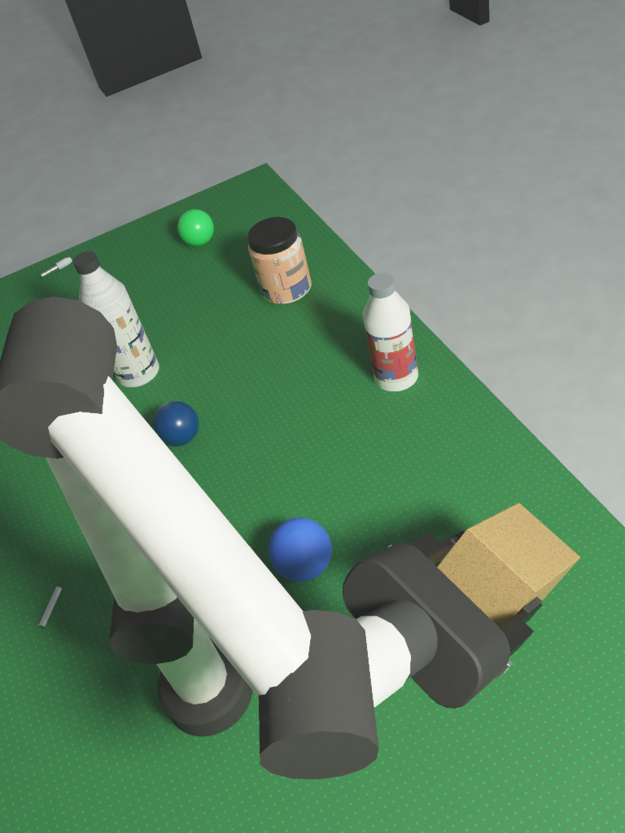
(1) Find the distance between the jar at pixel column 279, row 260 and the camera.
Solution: 117 cm
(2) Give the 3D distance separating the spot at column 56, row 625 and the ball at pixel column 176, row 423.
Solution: 27 cm
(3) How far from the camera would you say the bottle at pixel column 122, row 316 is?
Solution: 109 cm
